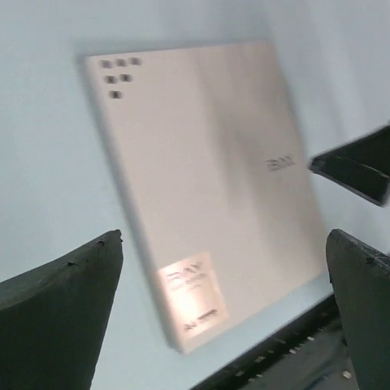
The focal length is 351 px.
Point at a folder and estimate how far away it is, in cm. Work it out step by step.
Position in the image: (205, 179)
Edges: (176, 49), (253, 314)
Size in pixels = √((253 − 176)² + (314 − 49)²) = 276 px
True size ≈ 31.8 cm
Depth = focal length × true size ÷ size in pixels = 351 × 31.8 ÷ 276 = 40.4 cm
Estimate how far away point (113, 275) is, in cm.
13.9
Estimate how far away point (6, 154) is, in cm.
30.6
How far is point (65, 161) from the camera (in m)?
0.33
